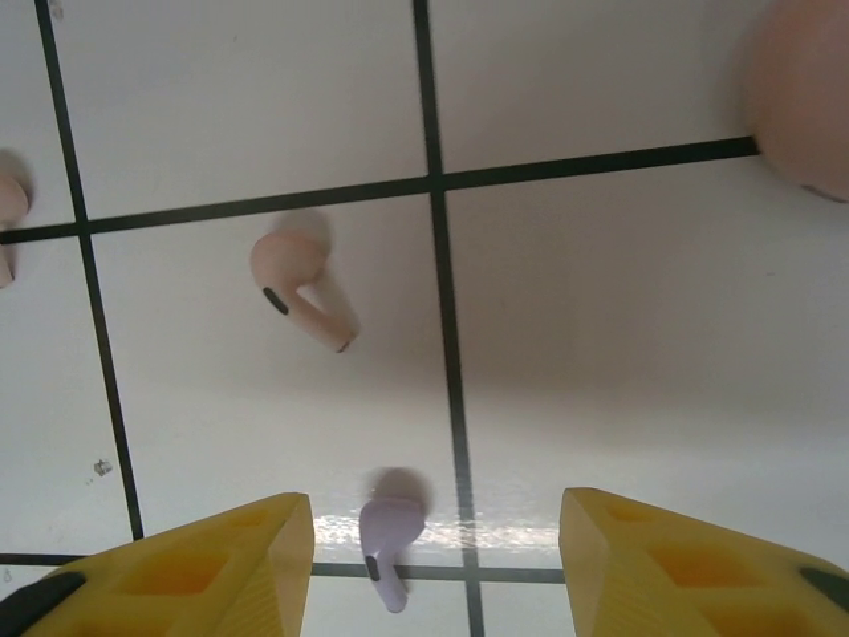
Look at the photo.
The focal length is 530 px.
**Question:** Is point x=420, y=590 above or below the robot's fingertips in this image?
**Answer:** Point x=420, y=590 appears below the robot's fingertips in the image.

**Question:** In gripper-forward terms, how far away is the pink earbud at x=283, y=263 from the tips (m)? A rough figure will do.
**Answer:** 0.05 m along the approach axis.

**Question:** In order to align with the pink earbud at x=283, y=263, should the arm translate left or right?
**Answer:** Left!

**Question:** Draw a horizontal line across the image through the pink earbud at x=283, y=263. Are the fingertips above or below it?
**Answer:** The fingertips appear below the pink earbud at x=283, y=263 in the image.

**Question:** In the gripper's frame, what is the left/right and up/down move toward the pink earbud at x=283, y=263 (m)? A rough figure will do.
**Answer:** Move 0.04 m left and 0.03 m up.

